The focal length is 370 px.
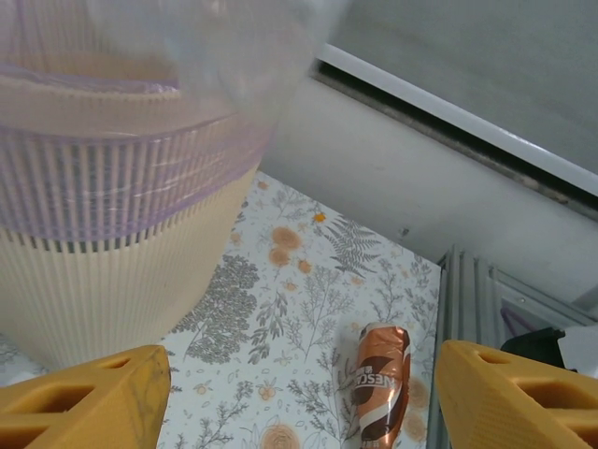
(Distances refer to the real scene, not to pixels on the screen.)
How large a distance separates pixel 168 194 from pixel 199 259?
0.120 metres

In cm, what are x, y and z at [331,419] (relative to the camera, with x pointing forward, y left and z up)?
(38.4, -3.8, -20.5)

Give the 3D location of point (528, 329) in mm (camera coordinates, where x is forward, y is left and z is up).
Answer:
(608, -389, -175)

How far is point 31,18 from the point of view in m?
0.300

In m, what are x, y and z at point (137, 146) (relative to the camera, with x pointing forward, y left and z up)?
(0.163, 0.070, 0.035)

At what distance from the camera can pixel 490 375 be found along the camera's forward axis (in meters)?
0.071

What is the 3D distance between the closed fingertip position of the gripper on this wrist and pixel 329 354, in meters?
0.367

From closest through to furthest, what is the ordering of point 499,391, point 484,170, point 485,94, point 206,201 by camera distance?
point 499,391
point 206,201
point 485,94
point 484,170

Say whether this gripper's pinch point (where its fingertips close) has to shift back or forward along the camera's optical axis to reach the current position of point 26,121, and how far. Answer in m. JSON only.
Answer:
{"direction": "forward", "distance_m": 0.042}

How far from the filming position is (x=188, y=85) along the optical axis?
16.1 cm

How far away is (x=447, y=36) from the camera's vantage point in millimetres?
543

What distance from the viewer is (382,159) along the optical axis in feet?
2.325

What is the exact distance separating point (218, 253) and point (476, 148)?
0.499 metres

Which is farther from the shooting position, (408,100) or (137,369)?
(408,100)

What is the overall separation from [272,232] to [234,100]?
1.205 feet

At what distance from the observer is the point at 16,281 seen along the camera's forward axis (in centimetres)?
22.3

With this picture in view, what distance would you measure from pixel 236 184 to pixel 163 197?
74mm

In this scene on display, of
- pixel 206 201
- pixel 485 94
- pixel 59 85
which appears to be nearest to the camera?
pixel 59 85

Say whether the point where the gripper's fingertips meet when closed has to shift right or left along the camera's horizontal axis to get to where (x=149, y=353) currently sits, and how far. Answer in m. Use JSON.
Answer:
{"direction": "left", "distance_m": 0.036}

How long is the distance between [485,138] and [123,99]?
1.968ft

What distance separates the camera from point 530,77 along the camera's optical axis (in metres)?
0.535

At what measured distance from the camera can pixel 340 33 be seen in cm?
59.4

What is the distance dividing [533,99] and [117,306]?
0.618m

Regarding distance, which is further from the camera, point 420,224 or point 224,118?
point 420,224

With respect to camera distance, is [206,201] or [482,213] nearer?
[206,201]

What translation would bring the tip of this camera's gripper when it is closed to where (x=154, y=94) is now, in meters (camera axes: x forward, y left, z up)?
(0.055, 0.059, 0.088)

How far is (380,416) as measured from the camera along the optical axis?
0.358 metres
